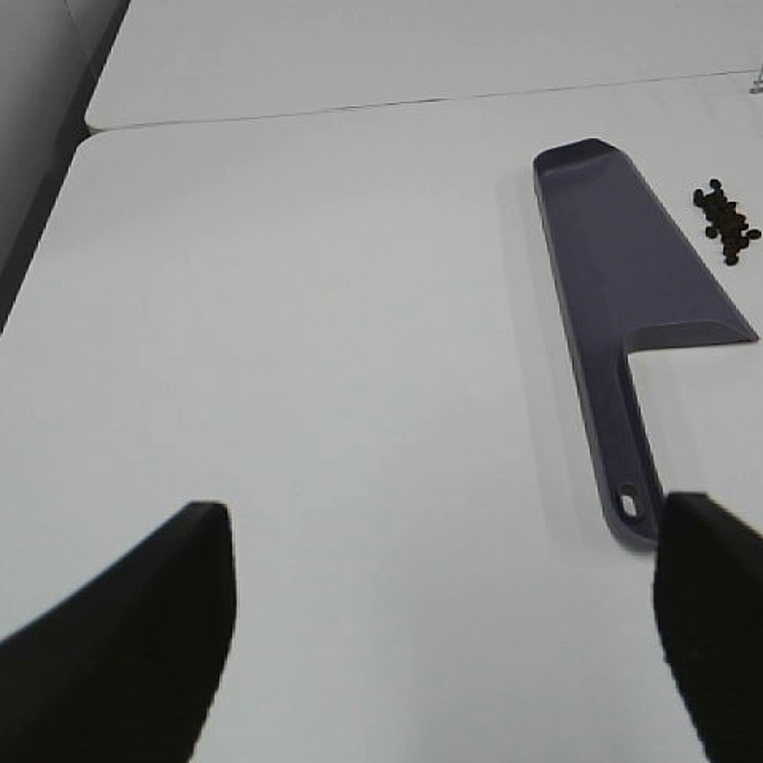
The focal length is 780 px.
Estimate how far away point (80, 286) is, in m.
0.522
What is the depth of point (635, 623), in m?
0.363
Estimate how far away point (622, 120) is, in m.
0.624
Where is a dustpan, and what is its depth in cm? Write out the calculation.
Location: (636, 302)
Opposite edges: (569, 355), (745, 319)
Apparent span = √((745 - 569)² + (355 - 319)²) = 180 px
Real span ≈ 11.2 cm
Distance = focal length × real span / apparent span = 780 × 11.2 / 180 = 48.5 cm
